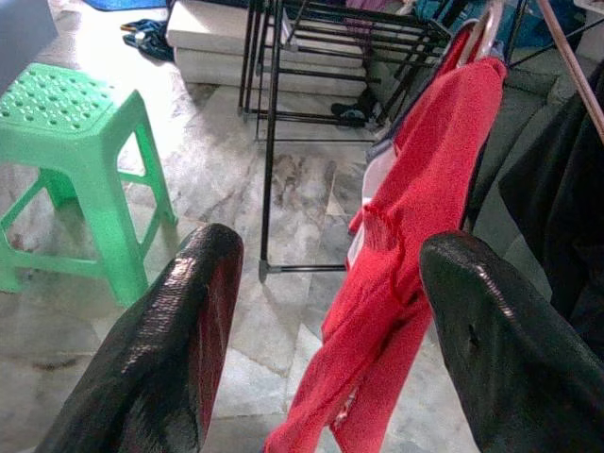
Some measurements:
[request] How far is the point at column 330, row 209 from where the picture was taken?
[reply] 121.2 centimeters
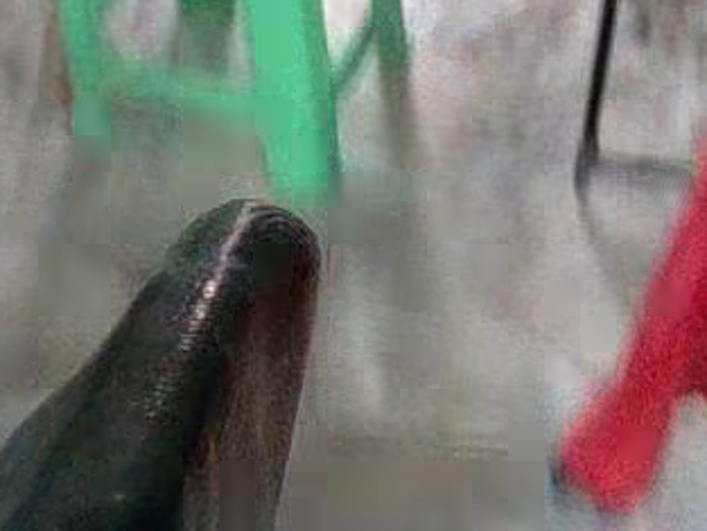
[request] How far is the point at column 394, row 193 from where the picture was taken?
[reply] 100.8 centimeters
